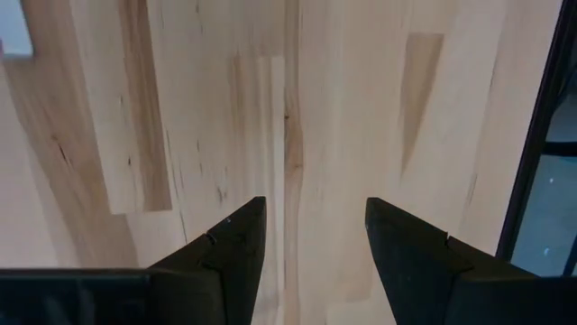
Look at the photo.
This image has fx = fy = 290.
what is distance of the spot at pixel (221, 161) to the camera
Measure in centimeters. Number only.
22.2
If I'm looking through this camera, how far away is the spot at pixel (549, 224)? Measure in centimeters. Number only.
31.0
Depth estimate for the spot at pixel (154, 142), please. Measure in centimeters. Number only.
20.9
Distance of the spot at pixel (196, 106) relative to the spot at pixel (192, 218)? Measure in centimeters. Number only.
8.8
